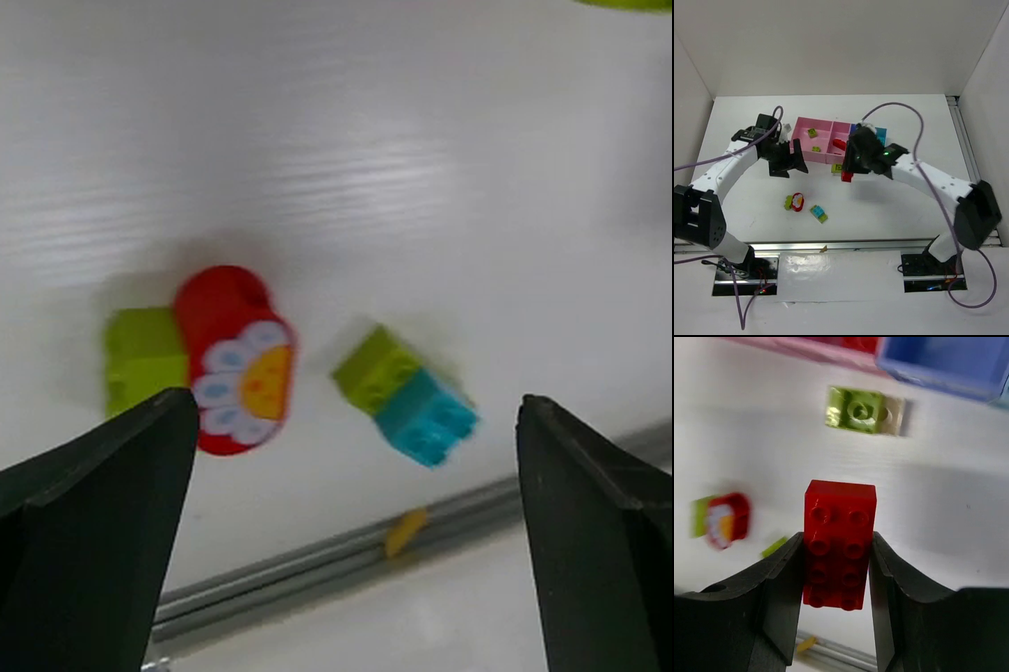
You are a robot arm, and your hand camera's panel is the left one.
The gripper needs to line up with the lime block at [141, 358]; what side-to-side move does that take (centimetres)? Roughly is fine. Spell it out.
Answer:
Left by seven centimetres.
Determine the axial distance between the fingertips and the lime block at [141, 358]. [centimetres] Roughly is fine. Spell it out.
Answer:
Five centimetres.
